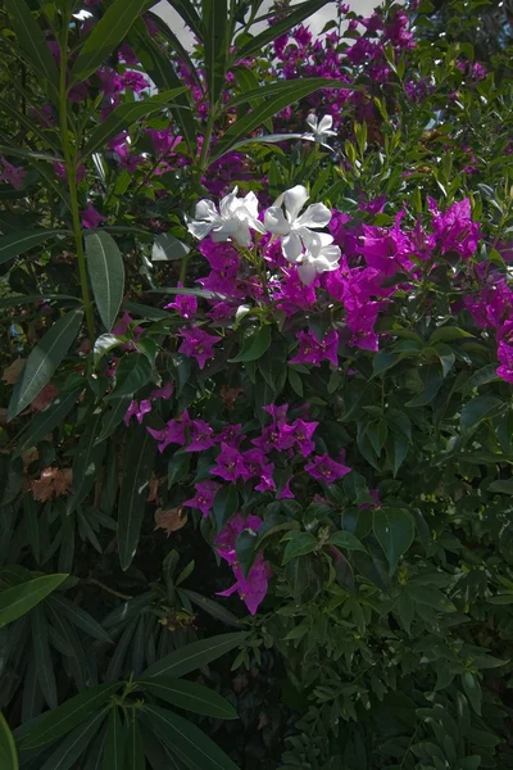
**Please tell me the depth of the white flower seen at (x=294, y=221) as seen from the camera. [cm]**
Somewhere near 74.1 centimeters.

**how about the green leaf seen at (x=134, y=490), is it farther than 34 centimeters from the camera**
Yes.

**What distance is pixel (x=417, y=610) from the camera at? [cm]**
It's about 81.1 centimeters away.

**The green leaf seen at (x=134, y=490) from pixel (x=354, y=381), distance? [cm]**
About 18.7 centimeters apart.

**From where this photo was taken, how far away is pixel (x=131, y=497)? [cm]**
I'd say 84.0 centimeters.

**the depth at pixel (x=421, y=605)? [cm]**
81.4 centimeters or so.

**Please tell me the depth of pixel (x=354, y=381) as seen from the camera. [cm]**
Around 77.1 centimeters.

